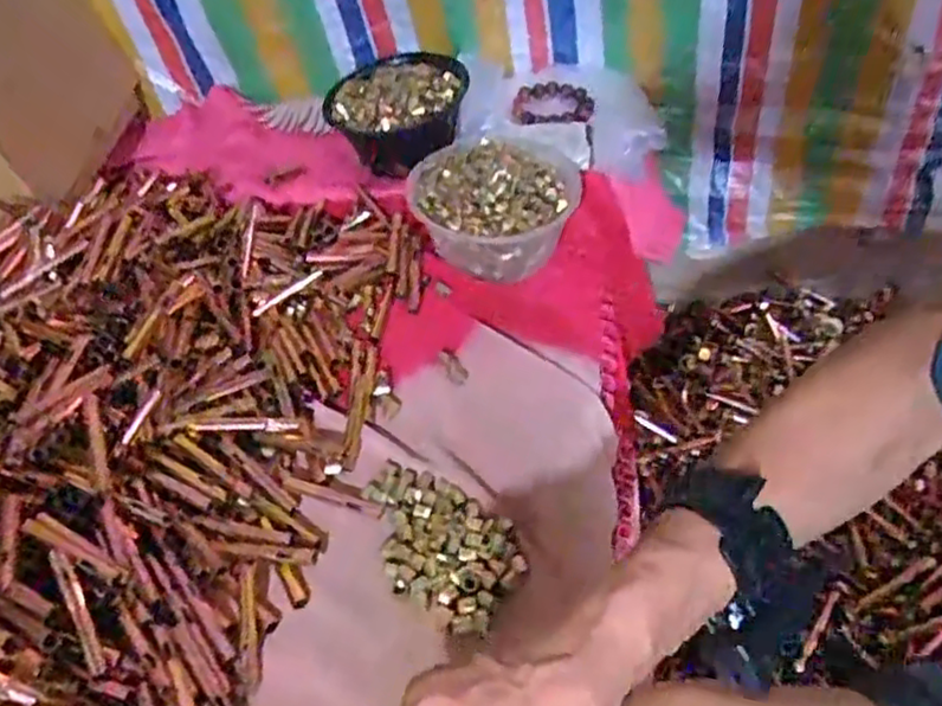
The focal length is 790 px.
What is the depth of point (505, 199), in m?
0.73
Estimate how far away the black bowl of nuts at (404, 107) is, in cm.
90.8
